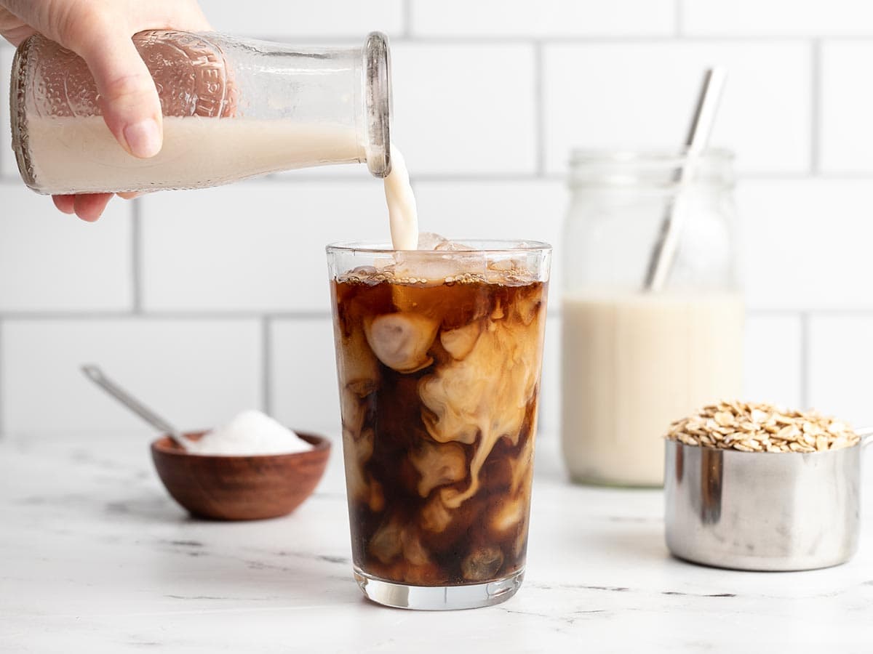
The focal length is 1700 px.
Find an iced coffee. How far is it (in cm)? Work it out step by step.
Location: (438, 416)
Edges: (438, 607), (446, 245)
Apparent size = √((446 − 438)² + (607 − 245)²) = 362 px
Physical size ≈ 13.5 cm
Distance = focal length × physical size ÷ apparent size = 1700 × 13.5 ÷ 362 = 63.4 cm
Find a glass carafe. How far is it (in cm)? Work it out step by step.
Location: (201, 112)
Edges: (13, 125), (388, 101)
Apparent size = √((388 − 13)² + (125 − 101)²) = 376 px
Physical size ≈ 14.2 cm
Distance = focal length × physical size ÷ apparent size = 1700 × 14.2 ÷ 376 = 64.2 cm
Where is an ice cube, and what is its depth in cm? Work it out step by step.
Location: (401, 340)
Edges: (364, 330), (429, 347)
Apparent size = √((429 − 364)² + (347 − 330)²) = 67 px
Physical size ≈ 2.5 cm
Distance = focal length × physical size ÷ apparent size = 1700 × 2.5 ÷ 67 = 63.4 cm
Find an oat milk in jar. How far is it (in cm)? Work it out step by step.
Location: (640, 325)
Edges: (621, 485), (663, 155)
Apparent size = √((663 − 621)² + (485 − 155)²) = 333 px
Physical size ≈ 16.8 cm
Distance = focal length × physical size ÷ apparent size = 1700 × 16.8 ÷ 333 = 85.8 cm
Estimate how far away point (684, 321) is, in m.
0.845
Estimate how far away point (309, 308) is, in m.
1.010
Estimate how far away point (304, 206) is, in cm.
99.9
